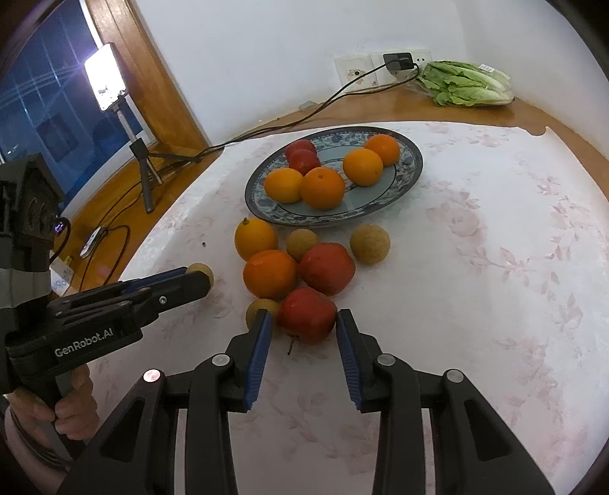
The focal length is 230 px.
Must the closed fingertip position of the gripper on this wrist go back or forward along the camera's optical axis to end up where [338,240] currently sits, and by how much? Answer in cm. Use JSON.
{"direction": "forward", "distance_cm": 4.3}

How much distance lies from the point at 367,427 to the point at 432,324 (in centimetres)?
6.5

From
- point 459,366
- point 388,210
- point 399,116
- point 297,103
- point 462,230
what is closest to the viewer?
point 459,366

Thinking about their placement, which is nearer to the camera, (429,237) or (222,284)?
(429,237)

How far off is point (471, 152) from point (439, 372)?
0.228 meters

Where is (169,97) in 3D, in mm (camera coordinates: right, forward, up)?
(-278, 341, 327)

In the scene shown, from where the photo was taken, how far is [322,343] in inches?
5.05

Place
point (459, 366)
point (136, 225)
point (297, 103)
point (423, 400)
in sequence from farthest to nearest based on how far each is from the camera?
point (297, 103) > point (136, 225) > point (459, 366) > point (423, 400)

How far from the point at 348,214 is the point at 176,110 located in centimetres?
45.0

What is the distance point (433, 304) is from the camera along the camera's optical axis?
120mm

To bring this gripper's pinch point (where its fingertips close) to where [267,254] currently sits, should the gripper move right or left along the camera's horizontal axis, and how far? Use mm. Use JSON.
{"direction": "left", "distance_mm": 25}

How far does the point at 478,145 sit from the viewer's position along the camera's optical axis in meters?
0.194

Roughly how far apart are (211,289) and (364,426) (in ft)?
0.492

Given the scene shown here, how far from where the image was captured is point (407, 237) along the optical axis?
0.154 meters

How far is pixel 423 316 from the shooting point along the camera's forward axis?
0.388 feet

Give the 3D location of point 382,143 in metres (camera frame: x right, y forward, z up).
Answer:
(0.070, 0.186, 0.101)

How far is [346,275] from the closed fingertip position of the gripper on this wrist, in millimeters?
34

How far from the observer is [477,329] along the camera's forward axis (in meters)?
0.101

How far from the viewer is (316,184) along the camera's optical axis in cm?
17.0

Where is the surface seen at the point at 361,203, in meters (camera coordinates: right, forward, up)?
(0.046, 0.181, 0.042)

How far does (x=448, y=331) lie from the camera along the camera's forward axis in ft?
0.352

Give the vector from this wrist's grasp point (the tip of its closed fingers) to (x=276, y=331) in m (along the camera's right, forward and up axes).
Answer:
(-0.019, 0.012, -0.011)

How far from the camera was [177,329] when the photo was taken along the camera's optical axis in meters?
0.166

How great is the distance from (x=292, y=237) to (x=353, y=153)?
95 millimetres

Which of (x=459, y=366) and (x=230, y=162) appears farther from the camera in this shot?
(x=230, y=162)

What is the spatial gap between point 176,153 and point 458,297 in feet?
1.819

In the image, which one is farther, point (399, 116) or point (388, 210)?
point (399, 116)
